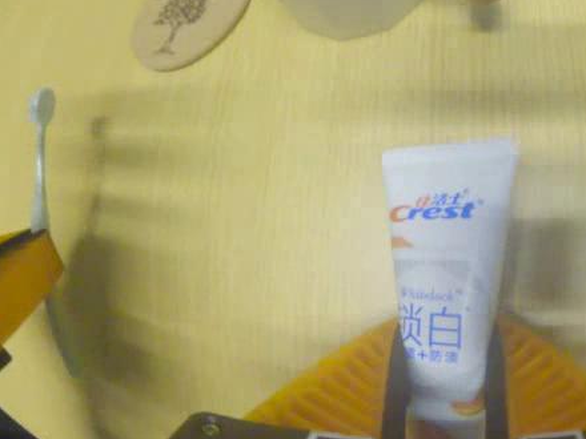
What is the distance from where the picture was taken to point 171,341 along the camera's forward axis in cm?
21.2

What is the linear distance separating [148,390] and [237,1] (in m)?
0.252

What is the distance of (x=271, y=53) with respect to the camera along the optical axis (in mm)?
204

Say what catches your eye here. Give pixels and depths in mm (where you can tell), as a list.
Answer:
- toothbrush (40, 153)
- toothpaste (444, 253): 117 mm
- cork coaster (193, 12): 232 mm

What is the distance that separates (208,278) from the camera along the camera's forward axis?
8.01 inches

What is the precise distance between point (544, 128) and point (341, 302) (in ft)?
0.376

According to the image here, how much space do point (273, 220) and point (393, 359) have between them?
9.0cm

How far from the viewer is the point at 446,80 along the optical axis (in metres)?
0.161

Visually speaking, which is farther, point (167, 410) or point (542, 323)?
point (167, 410)

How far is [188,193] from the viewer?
214 mm

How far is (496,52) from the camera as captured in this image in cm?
15.2

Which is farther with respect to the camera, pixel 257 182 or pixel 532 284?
pixel 257 182

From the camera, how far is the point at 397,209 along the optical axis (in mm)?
125

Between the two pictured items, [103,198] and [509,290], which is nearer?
[509,290]

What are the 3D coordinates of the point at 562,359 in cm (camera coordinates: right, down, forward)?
(7.3, 5.2, 10.3)

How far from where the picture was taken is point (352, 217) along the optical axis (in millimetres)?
174

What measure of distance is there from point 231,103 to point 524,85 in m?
0.141

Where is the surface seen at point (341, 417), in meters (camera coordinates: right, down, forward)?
(0.007, 0.057, 0.099)
